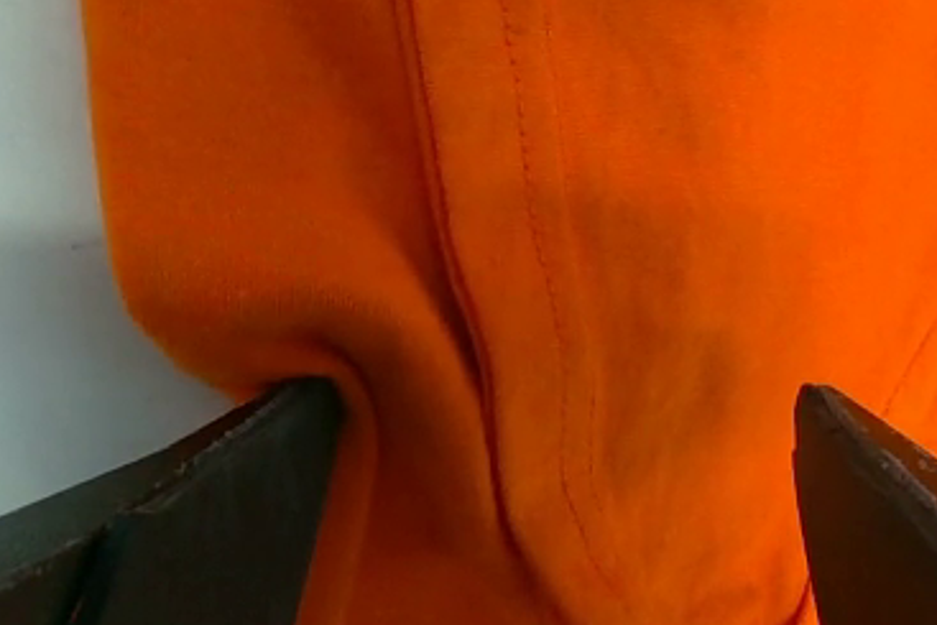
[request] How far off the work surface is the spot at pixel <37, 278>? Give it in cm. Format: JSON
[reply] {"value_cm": 0.0}
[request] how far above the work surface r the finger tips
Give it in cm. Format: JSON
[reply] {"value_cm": 1.9}
